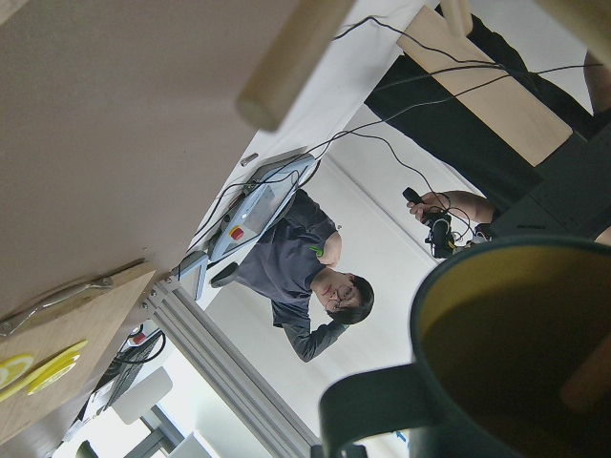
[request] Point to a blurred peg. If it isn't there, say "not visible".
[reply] (x=285, y=67)
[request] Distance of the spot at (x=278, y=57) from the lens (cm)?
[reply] approximately 7.9 cm
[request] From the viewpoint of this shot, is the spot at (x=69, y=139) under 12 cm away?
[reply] no
